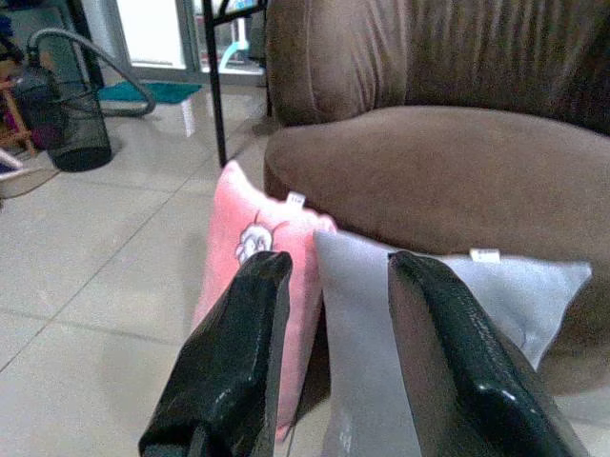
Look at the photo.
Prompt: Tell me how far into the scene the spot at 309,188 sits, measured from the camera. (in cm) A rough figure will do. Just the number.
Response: 56

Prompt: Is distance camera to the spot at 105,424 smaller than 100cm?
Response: Yes

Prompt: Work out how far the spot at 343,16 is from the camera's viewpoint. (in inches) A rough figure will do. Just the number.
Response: 27

